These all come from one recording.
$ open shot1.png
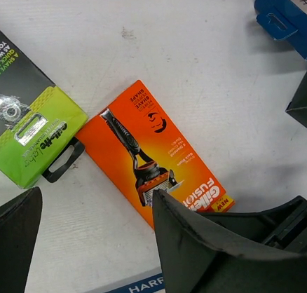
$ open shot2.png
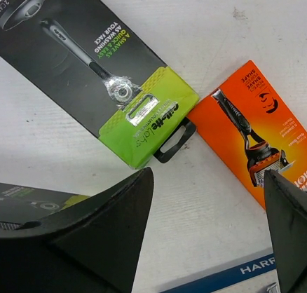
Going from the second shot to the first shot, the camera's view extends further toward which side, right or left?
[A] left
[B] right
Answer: [B]
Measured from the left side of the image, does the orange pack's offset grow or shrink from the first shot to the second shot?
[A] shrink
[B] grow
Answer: [B]
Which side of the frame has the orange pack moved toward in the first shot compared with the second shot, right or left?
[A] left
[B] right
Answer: [A]
